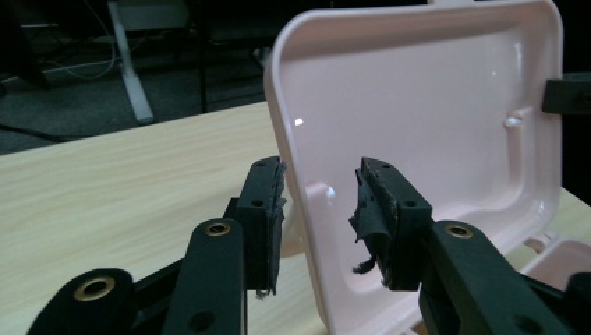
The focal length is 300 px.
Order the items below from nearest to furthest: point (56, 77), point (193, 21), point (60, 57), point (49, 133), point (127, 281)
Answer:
point (127, 281) < point (193, 21) < point (49, 133) < point (56, 77) < point (60, 57)

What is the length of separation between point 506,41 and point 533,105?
51 mm

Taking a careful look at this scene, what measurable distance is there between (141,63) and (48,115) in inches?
22.00

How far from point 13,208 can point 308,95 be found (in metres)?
0.337

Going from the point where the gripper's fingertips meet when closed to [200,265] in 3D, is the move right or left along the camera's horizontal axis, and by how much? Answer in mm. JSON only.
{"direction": "left", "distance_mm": 29}

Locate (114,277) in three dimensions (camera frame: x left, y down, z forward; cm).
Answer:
(3.7, 2.2, 6.1)

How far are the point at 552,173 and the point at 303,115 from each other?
0.662 feet

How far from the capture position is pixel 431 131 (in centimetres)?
19.7

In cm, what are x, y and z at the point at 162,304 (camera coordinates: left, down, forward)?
(2.8, 2.9, 6.4)

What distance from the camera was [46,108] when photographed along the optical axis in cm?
132.5

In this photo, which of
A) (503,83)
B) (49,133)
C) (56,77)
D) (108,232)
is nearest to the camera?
(503,83)

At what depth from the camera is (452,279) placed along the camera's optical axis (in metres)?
0.061

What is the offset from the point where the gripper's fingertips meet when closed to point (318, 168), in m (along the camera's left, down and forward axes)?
(-0.003, -0.007, 0.052)

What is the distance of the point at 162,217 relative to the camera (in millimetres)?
326

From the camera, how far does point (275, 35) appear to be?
1215mm

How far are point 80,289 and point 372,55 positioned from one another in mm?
175

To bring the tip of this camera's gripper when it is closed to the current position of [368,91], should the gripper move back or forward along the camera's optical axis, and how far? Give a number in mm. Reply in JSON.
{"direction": "forward", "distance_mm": 67}

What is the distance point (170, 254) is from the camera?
29.7cm

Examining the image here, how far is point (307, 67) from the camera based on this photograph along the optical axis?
162 millimetres

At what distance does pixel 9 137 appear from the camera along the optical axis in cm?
118.7

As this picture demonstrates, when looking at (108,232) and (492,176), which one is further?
(108,232)

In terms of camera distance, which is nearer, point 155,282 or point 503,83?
point 155,282

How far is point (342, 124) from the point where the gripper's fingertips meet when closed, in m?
0.070

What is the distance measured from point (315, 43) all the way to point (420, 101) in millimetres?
79

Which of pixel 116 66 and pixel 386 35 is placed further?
pixel 116 66

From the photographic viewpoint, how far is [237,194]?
0.362 m

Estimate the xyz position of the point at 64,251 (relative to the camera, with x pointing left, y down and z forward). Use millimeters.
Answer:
(218, 80, 283)
